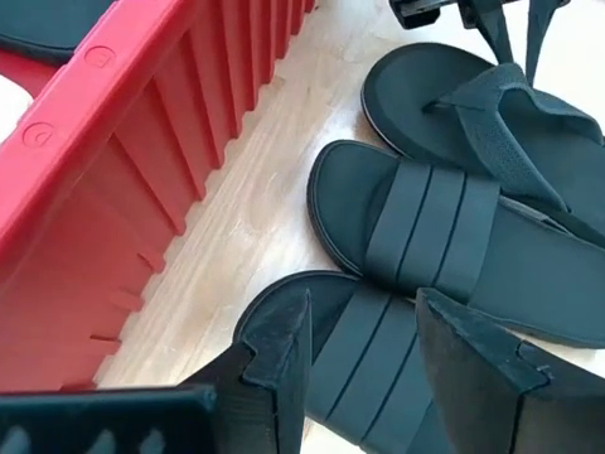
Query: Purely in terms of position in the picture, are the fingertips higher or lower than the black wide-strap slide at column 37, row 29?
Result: lower
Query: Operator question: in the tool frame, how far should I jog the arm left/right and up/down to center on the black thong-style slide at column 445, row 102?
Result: right 8.3 cm; up 4.1 cm
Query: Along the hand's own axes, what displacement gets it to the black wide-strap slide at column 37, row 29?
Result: left 24.0 cm; up 9.6 cm; forward 25.6 cm
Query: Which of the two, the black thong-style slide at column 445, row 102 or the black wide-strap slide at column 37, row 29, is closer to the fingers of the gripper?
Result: the black thong-style slide
